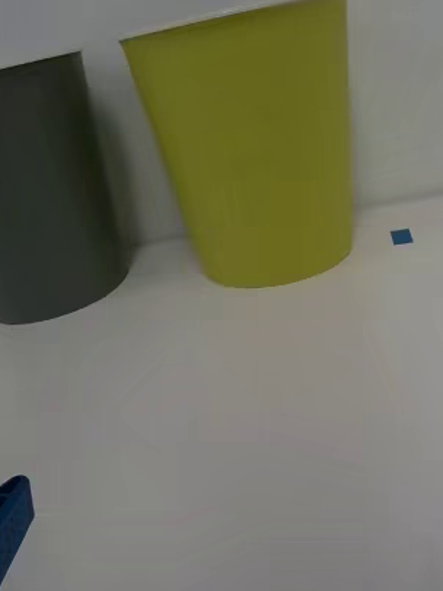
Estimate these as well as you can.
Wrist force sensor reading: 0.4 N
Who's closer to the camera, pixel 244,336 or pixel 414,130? pixel 244,336
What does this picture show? A dark gray container and a yellow-green container stand on a white surface against a pale wall, with a small blue square to the right and part of a blue object at the lower left edge.
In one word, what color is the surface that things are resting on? White
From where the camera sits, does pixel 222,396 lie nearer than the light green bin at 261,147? yes
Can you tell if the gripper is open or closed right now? No, only a small blue part shows at the edge, so I can't tell whether the gripper is open or closed.
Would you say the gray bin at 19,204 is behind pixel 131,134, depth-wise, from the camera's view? no
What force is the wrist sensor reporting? The wrist force sensor reads 0.4 N.
